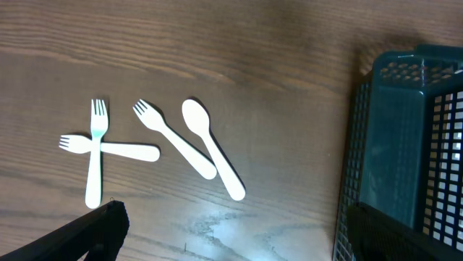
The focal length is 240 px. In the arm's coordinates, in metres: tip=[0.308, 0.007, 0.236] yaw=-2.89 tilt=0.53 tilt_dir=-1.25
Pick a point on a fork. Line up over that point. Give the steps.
Fork: at (98, 123)
Where the gripper would land: (239, 166)
Gap right in the picture ~ -0.212 m
Gap up in the picture ~ 0.063 m
Picture right, in the arm's axes = (cos(yaw), sin(yaw)) = (cos(-2.89), sin(-2.89)) = (-0.969, -0.249)
Picture up, in the arm's axes = (-sin(yaw), cos(yaw)) = (0.249, -0.969)
Move = gap right * picture right + gap up * picture up = -0.212 * (-0.969, -0.249) + 0.063 * (0.249, -0.969) = (0.221, -0.008) m
Goal = tip + move = (0.308, 0.007) + (0.221, -0.008) = (0.529, -0.001) m
Distance to move = sqrt(0.221**2 + (-0.008)**2) = 0.221 m
Lined up before moving (within 0.02 m)? 0.221 >= 0.02, so no
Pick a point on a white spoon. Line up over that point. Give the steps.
White spoon: at (195, 115)
Where the gripper would land: (239, 166)
Gap right in the picture ~ -0.064 m
Gap up in the picture ~ 0.074 m
Picture right, in the arm's axes = (cos(yaw), sin(yaw)) = (cos(-2.89), sin(-2.89)) = (-0.969, -0.249)
Picture up, in the arm's axes = (-sin(yaw), cos(yaw)) = (0.249, -0.969)
Move = gap right * picture right + gap up * picture up = -0.064 * (-0.969, -0.249) + 0.074 * (0.249, -0.969) = (0.080, -0.056) m
Goal = tip + move = (0.308, 0.007) + (0.080, -0.056) = (0.388, -0.049) m
Distance to move = sqrt(0.080**2 + (-0.056)**2) = 0.098 m
Lined up before moving (within 0.02 m)? 0.098 >= 0.02, so no
